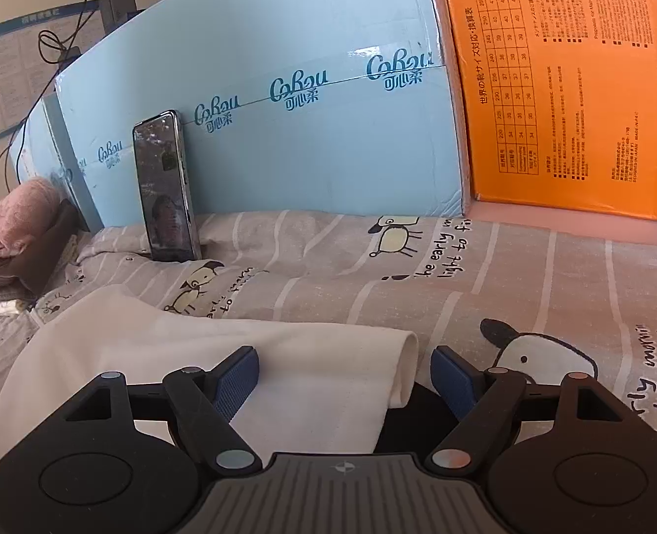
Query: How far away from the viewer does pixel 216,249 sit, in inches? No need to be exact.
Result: 13in
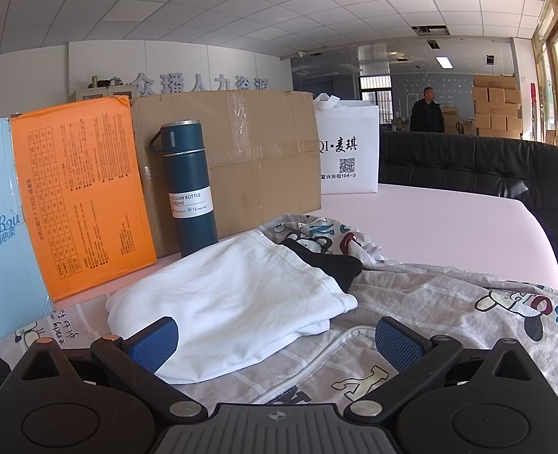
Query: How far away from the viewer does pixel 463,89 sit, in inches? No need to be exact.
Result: 191in
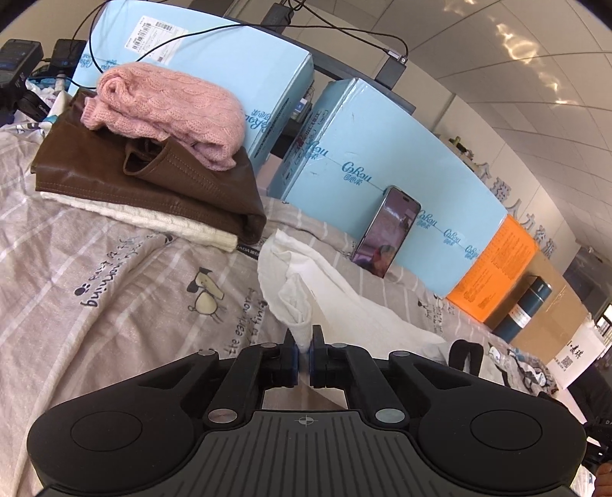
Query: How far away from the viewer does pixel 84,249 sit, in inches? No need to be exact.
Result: 7in
